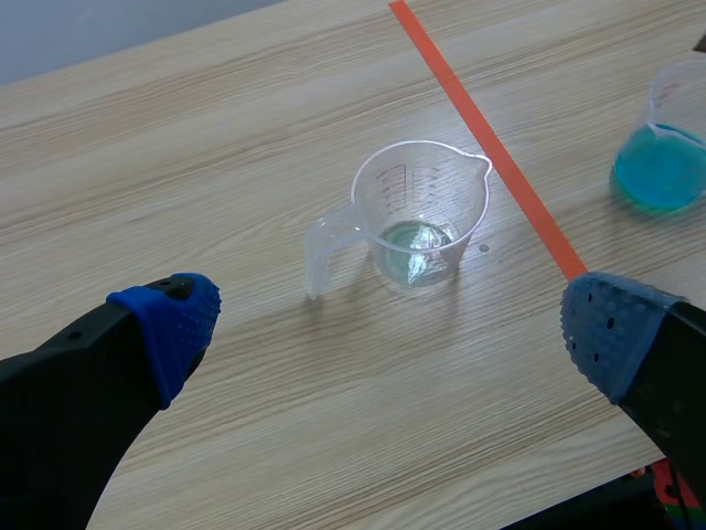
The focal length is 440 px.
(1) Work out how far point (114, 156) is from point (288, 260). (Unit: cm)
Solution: 23.3 cm
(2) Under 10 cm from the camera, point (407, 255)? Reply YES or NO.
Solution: NO
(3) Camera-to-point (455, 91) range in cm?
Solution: 45.1 cm
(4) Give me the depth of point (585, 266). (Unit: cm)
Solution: 35.5 cm
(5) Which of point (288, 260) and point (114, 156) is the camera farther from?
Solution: Point (114, 156)
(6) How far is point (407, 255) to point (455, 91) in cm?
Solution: 23.4 cm
